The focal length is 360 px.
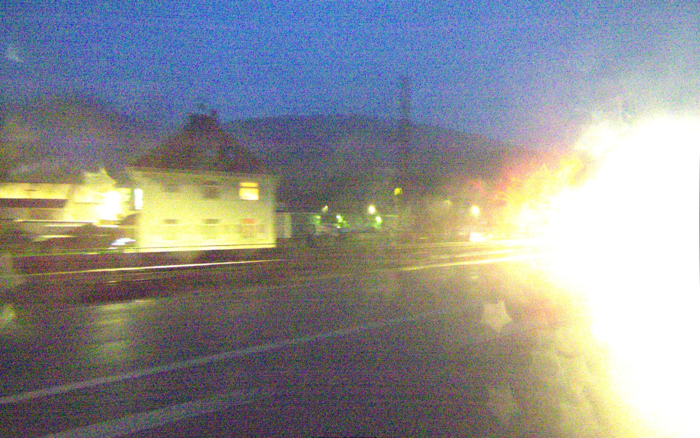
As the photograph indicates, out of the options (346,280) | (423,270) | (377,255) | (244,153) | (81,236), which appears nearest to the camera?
(346,280)

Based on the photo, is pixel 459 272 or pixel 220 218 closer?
pixel 459 272

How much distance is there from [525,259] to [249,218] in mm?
28354

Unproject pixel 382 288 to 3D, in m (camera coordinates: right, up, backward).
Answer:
(0.66, -1.40, -7.85)

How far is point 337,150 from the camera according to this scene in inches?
1047

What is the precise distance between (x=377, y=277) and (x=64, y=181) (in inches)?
2453

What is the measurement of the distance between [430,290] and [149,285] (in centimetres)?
597

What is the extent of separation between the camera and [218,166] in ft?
112

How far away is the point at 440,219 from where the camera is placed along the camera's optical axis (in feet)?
226

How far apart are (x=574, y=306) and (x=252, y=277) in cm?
704

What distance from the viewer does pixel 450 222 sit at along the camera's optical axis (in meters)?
71.6

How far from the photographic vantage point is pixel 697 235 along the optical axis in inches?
1310

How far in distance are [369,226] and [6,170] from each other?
164 ft

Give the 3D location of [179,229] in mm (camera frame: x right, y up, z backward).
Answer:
(-15870, -721, -32913)

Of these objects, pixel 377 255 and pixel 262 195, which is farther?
pixel 262 195

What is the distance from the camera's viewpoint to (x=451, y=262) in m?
12.5

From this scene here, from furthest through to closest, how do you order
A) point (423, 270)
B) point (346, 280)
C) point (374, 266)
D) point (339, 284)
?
1. point (374, 266)
2. point (423, 270)
3. point (346, 280)
4. point (339, 284)

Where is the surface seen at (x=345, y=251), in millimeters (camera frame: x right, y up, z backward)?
(-236, -872, -10981)

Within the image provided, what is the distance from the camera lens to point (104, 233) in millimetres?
37043

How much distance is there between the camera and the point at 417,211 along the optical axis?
5691 centimetres

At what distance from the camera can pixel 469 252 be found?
15561 mm

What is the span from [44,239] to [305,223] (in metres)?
28.9

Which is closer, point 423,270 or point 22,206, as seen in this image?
point 423,270
